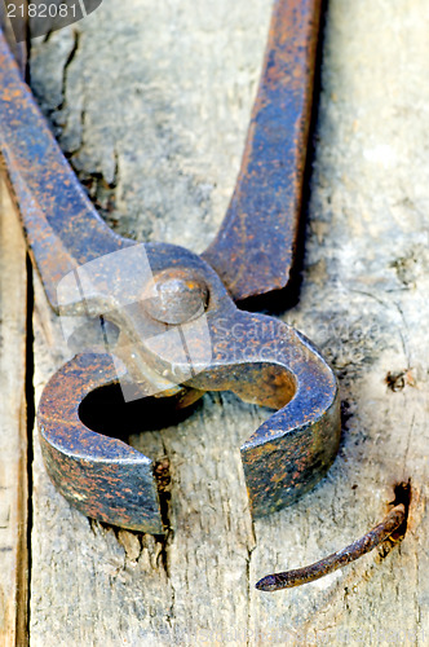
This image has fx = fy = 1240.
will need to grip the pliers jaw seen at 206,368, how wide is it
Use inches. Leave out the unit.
2.4
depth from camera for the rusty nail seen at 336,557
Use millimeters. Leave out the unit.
247
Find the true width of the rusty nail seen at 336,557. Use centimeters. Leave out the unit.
0.3
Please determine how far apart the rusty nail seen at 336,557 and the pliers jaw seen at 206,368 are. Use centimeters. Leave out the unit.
4.7
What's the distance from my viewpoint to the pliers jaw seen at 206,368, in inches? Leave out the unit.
10.2
